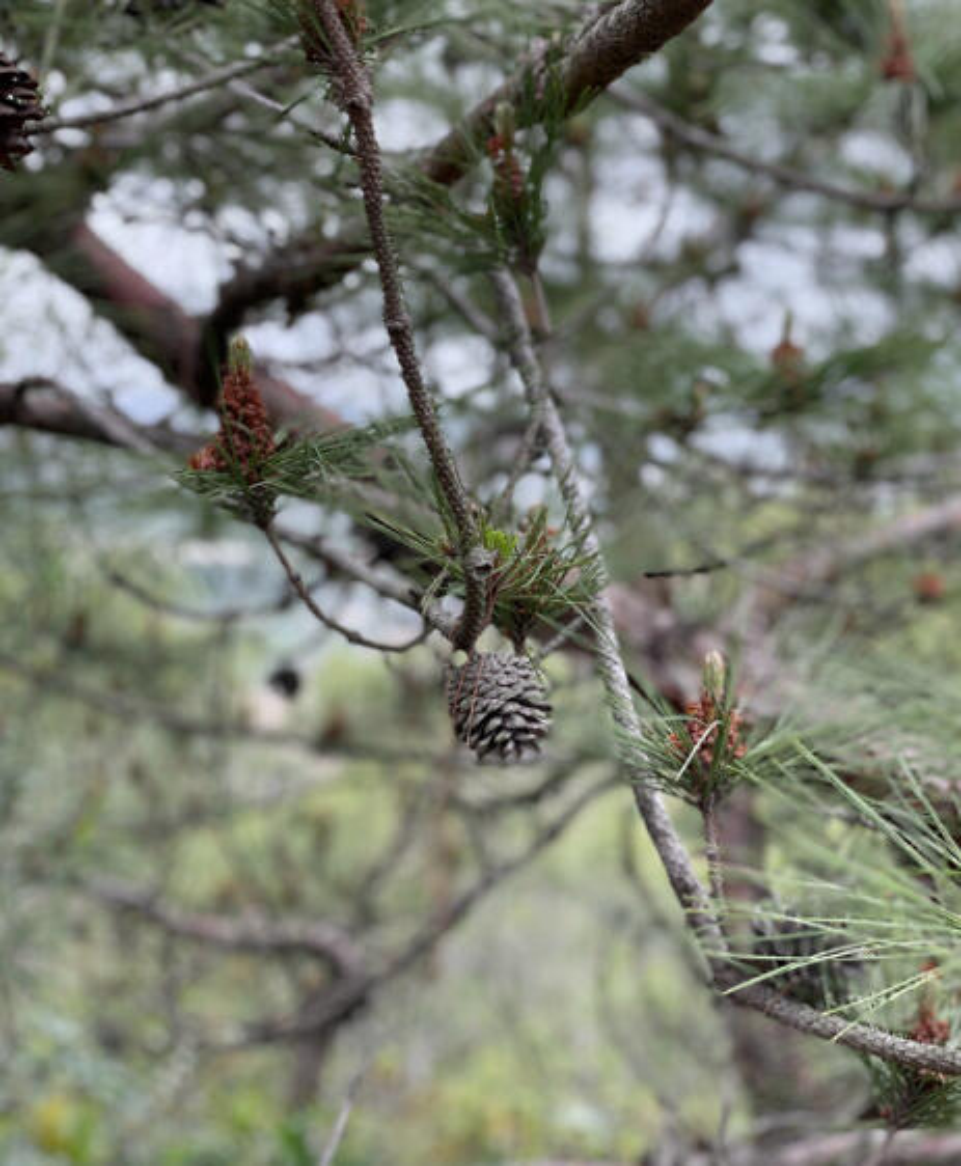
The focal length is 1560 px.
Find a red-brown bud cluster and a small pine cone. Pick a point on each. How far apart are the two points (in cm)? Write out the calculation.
Red-brown bud cluster: pixel (239, 428), depth ~ 70.2 cm
Small pine cone: pixel (499, 706), depth ~ 66.4 cm
Offset in the image plane ~ 16.8 cm
Depth offset = 70.2 - 66.4 = 3.8 cm
Distance = sqrt(offset in the image plane**2 + depth offset**2) = sqrt(16.8**2 + 3.8**2) = 17.2 cm
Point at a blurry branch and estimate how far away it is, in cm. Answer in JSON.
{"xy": [600, 619], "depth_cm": 74.0}
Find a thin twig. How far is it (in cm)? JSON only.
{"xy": [322, 615], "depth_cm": 73.0}
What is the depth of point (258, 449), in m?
0.706
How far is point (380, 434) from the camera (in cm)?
74.2
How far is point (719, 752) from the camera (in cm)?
68.3
